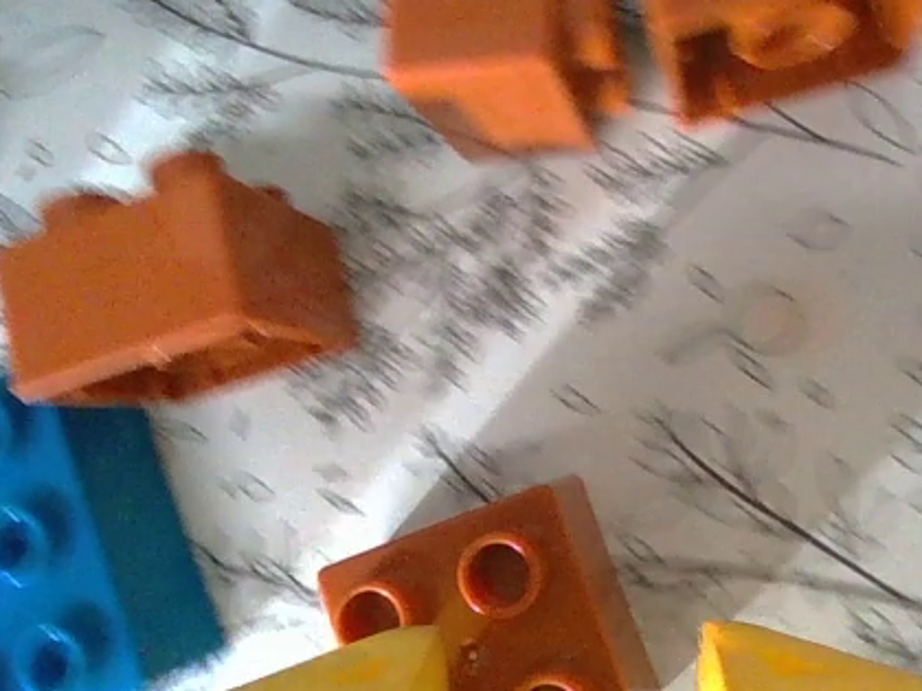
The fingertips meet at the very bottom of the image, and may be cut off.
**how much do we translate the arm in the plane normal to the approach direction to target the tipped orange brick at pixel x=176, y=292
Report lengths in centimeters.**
left 4.5 centimeters, up 3.6 centimeters

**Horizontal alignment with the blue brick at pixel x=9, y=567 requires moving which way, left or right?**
left

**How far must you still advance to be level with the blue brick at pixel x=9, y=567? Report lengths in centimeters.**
about 1.8 centimeters

